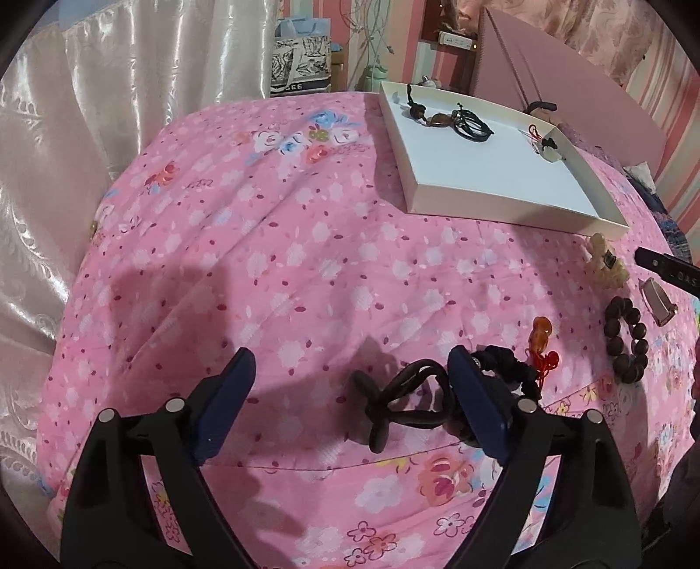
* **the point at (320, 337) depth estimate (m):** 0.157
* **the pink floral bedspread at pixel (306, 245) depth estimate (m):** 0.188
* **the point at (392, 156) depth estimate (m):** 0.245
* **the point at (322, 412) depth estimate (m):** 0.135
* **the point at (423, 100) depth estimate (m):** 0.317
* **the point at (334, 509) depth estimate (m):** 0.107
